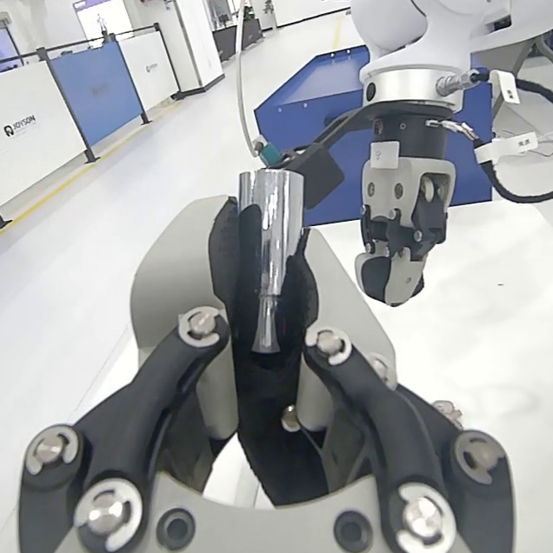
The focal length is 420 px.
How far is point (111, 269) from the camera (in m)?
2.194
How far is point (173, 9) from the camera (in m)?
5.532
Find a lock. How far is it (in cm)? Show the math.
Pixel: (273, 205)
Endpoints: (270, 169), (270, 353)
Size in the image = 353 - 169 = 184 px
Actual size ≈ 5.1 cm
Distance = focal length · actual size / size in the image = 420 · 5.1 / 184 = 11.6 cm
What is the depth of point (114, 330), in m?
1.707
